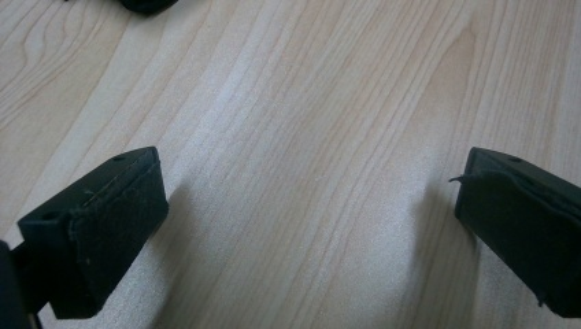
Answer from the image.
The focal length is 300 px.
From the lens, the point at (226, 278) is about nine centimetres away.
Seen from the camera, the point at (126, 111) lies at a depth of eleven centimetres.
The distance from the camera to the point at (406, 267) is nine centimetres.
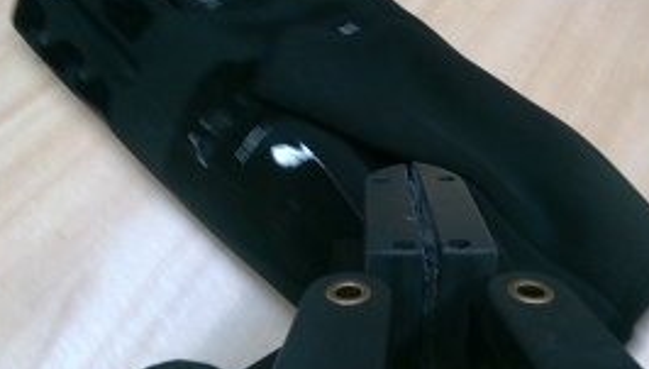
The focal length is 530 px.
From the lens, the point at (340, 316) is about seven centimetres away.
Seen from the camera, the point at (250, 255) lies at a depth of fourteen centimetres.
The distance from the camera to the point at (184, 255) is fourteen centimetres.
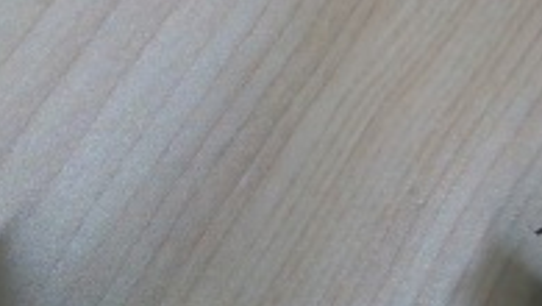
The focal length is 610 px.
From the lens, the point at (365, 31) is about twelve centimetres away.
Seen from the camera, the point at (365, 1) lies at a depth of twelve centimetres.
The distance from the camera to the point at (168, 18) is twelve centimetres.
